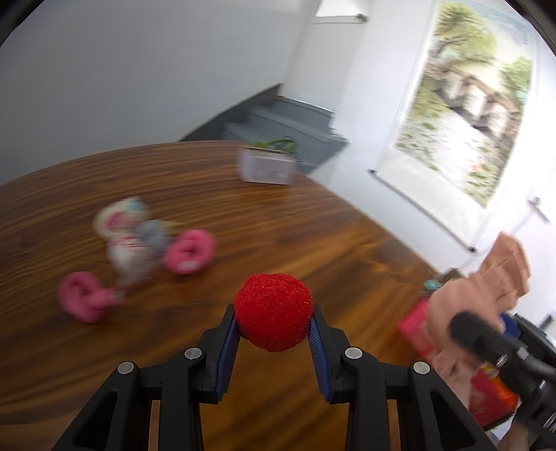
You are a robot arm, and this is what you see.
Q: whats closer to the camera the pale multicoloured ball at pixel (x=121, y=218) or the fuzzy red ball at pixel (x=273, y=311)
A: The fuzzy red ball
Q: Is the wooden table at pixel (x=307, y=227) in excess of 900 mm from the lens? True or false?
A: False
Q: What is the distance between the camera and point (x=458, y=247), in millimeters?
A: 948 mm
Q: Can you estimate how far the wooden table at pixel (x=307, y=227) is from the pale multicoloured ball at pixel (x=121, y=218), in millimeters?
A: 288 mm
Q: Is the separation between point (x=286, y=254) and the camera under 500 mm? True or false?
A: True
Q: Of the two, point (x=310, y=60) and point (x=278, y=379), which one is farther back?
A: Point (x=310, y=60)
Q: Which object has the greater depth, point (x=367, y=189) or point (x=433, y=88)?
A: Point (x=367, y=189)
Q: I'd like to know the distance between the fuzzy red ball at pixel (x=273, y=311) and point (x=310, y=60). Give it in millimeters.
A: 2148 mm
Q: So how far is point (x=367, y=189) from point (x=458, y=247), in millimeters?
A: 676 mm
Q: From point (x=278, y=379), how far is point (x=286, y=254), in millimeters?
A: 177 mm
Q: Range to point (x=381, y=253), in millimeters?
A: 391 mm
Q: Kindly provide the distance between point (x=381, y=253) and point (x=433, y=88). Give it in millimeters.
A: 1197 mm
